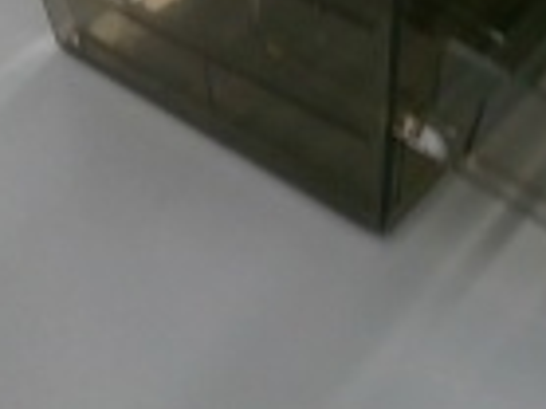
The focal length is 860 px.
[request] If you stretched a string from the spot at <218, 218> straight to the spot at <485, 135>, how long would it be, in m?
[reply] 0.08 m.
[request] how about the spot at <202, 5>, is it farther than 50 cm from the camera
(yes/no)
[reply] No.
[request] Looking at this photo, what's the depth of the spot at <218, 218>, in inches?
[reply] 9 in.
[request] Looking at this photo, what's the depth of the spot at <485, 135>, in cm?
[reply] 25 cm.
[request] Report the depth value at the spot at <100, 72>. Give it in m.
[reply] 0.28 m.
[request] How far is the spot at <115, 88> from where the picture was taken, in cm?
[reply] 27 cm.
